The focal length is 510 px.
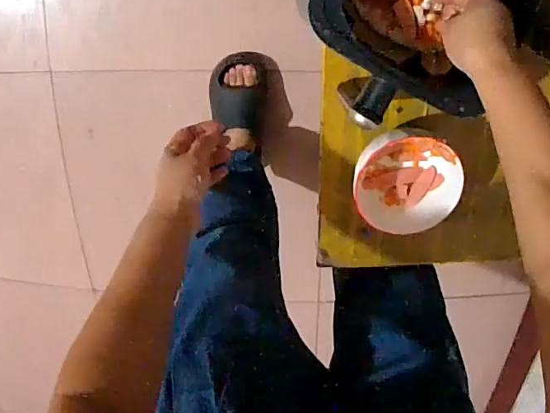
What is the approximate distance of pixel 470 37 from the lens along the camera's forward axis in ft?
1.240

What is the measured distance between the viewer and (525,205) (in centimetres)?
34.2

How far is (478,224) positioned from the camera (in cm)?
71.2

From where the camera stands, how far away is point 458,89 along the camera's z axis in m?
0.482

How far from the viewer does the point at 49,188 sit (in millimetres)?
1096

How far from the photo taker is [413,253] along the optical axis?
72.2 centimetres

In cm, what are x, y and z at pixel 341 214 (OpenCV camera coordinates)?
(8.6, 1.0, 65.7)

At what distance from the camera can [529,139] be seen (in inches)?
13.51

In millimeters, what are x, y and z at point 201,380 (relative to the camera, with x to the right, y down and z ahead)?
(-84, 197, 546)

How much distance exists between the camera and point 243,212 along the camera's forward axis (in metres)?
0.768

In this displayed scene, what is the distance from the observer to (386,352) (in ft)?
2.038
